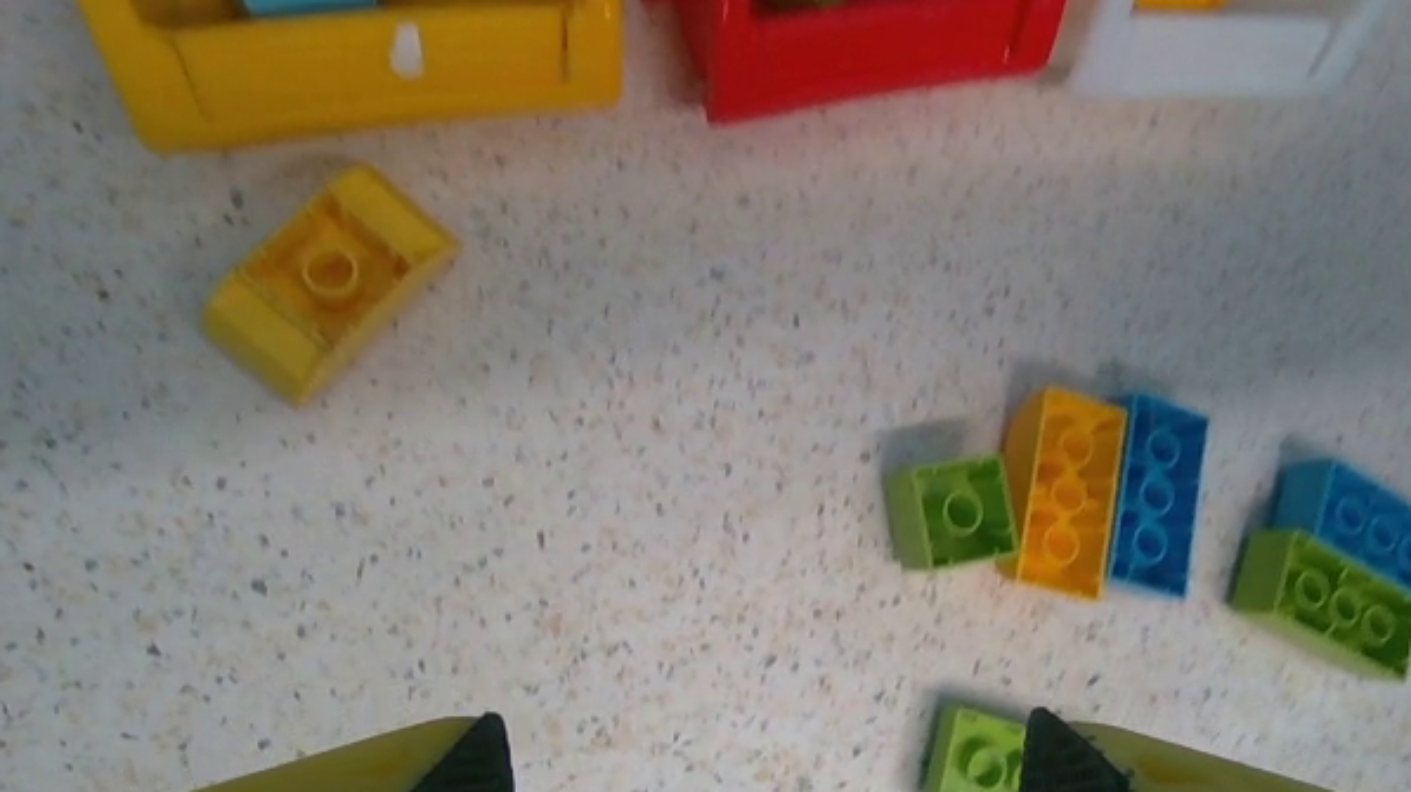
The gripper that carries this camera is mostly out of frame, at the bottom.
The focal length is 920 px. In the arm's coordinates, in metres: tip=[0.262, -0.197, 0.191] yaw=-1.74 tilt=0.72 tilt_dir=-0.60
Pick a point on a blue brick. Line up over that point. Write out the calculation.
Blue brick: at (1364, 533)
Spot straight below the gripper: (558, 653)
Gap right in the picture ≈ 0.282 m
Gap up in the picture ≈ 0.037 m
Picture right, in the arm's axes = (cos(yaw), sin(yaw)) = (cos(-1.74), sin(-1.74)) = (-0.168, -0.986)
Picture up, in the arm's axes = (-sin(yaw), cos(yaw)) = (0.986, -0.168)
Move = gap right × picture right + gap up × picture up = 0.282 × (-0.168, -0.986) + 0.037 × (0.986, -0.168) = (-0.011, -0.284) m
New position = tip + move = (0.262, -0.197) + (-0.011, -0.284) = (0.251, -0.481) m
Length of the move = √((-0.011)² + (-0.284)²) = 0.284 m
Already lined up (within 0.02 m)? 0.284 ≥ 0.02, so no
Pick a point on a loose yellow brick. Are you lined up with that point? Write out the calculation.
Loose yellow brick: at (327, 277)
Spot straight below the gripper: (558, 653)
Gap right in the picture ≈ -0.065 m
Gap up in the picture ≈ 0.096 m
Picture right, in the arm's axes = (cos(yaw), sin(yaw)) = (cos(-1.74), sin(-1.74)) = (-0.168, -0.986)
Picture up, in the arm's axes = (-sin(yaw), cos(yaw)) = (0.986, -0.168)
Move = gap right × picture right + gap up × picture up = -0.065 × (-0.168, -0.986) + 0.096 × (0.986, -0.168) = (0.106, 0.048) m
New position = tip + move = (0.262, -0.197) + (0.106, 0.048) = (0.368, -0.149) m
Length of the move = √(0.106² + 0.048²) = 0.116 m
Lined up (within 0.02 m)? 0.116 ≥ 0.02, so no
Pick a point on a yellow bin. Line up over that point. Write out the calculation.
Yellow bin: at (358, 62)
Spot straight below the gripper: (558, 653)
Gap right in the picture ≈ -0.059 m
Gap up in the picture ≈ 0.145 m
Picture right, in the arm's axes = (cos(yaw), sin(yaw)) = (cos(-1.74), sin(-1.74)) = (-0.168, -0.986)
Picture up, in the arm's axes = (-sin(yaw), cos(yaw)) = (0.986, -0.168)
Move = gap right × picture right + gap up × picture up = -0.059 × (-0.168, -0.986) + 0.145 × (0.986, -0.168) = (0.153, 0.034) m
New position = tip + move = (0.262, -0.197) + (0.153, 0.034) = (0.415, -0.163) m
Length of the move = √(0.153² + 0.034²) = 0.157 m
Already lined up (within 0.02 m)? 0.157 ≥ 0.02, so no
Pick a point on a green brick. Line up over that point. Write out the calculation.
Green brick: at (1324, 604)
Spot straight below the gripper: (558, 653)
Gap right in the picture ≈ 0.263 m
Gap up in the picture ≈ 0.012 m
Picture right, in the arm's axes = (cos(yaw), sin(yaw)) = (cos(-1.74), sin(-1.74)) = (-0.168, -0.986)
Picture up, in the arm's axes = (-sin(yaw), cos(yaw)) = (0.986, -0.168)
Move = gap right × picture right + gap up × picture up = 0.263 × (-0.168, -0.986) + 0.012 × (0.986, -0.168) = (-0.032, -0.261) m
New position = tip + move = (0.262, -0.197) + (-0.032, -0.261) = (0.230, -0.458) m
Length of the move = √((-0.032)² + (-0.261)²) = 0.263 m
Already lined up (within 0.02 m)? 0.263 ≥ 0.02, so no
